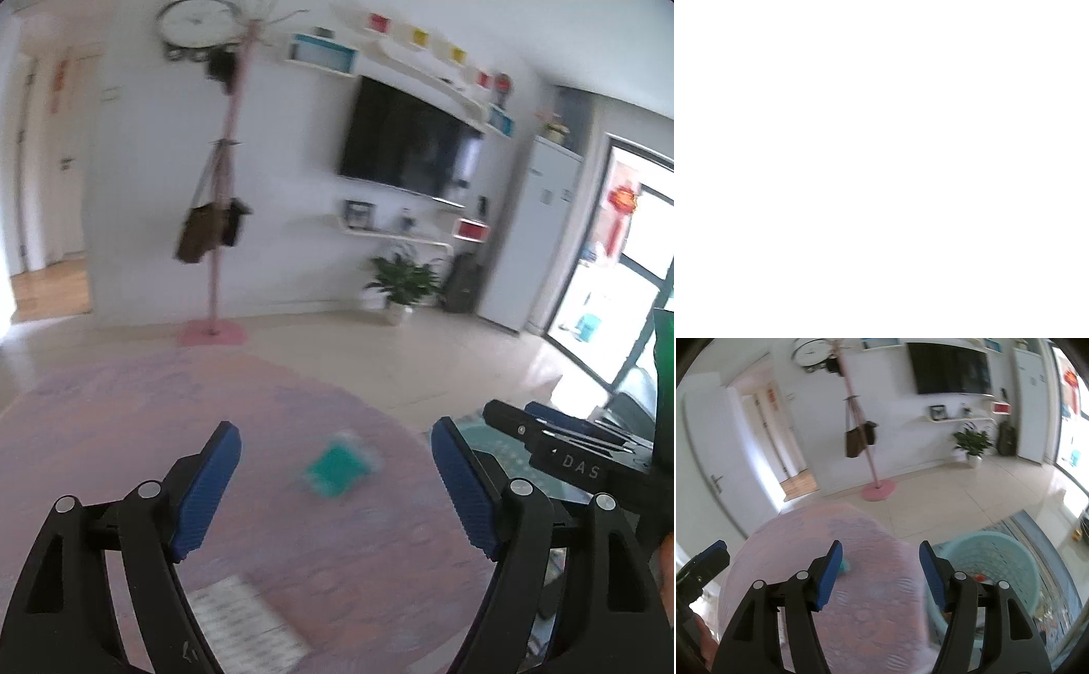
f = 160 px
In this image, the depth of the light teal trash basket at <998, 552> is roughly 1 ft.
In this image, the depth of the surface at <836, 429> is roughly 5 ft.
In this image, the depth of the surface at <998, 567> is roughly 1 ft.
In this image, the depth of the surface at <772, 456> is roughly 8 ft.
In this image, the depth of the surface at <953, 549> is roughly 1 ft.
